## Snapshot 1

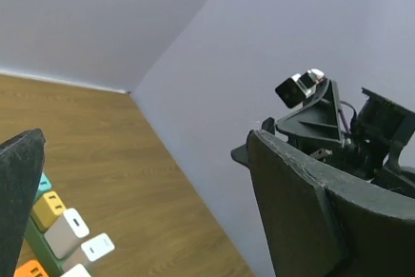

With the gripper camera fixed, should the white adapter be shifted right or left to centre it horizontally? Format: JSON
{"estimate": "right"}
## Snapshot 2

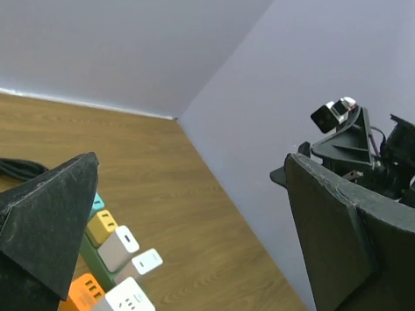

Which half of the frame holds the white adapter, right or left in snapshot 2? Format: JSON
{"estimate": "left"}
